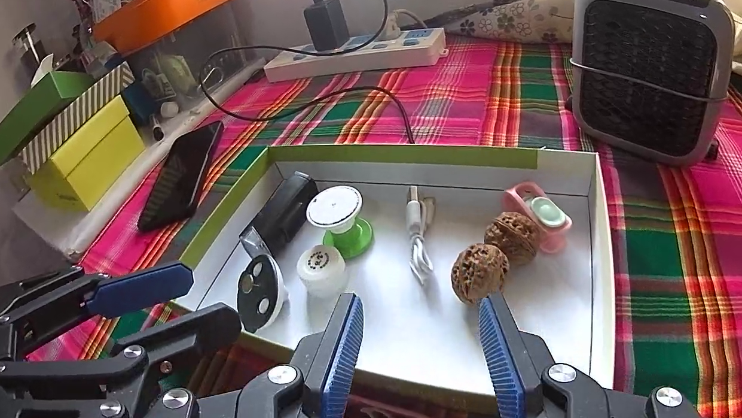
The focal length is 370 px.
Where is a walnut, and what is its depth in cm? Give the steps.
Pixel: (478, 273)
Edges: (452, 286), (506, 256)
Apparent span = √((506 − 452)² + (286 − 256)²) = 62 px
Actual span ≈ 3.0 cm
Depth = focal length × actual span ÷ apparent span = 370 × 3.0 ÷ 62 = 17.9 cm
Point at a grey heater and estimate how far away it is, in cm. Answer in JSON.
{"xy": [651, 62], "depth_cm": 19.1}
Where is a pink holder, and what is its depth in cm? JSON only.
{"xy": [515, 200], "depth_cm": 20.5}
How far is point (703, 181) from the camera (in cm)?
21.6
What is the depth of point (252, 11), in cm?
55.0
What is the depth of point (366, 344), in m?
0.181
